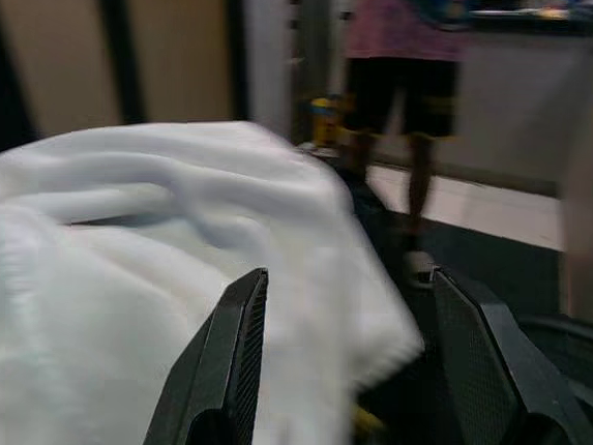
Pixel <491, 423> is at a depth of 7.1 centimeters.
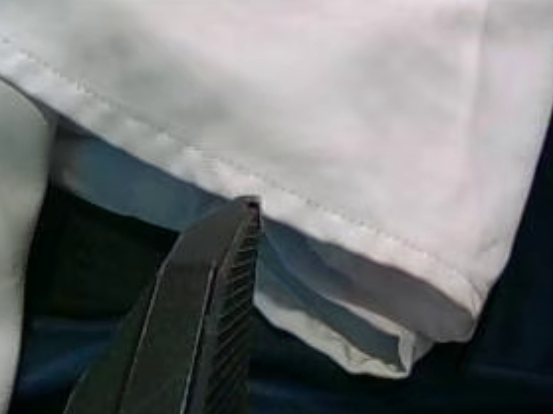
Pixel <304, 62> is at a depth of 18.3 centimeters.
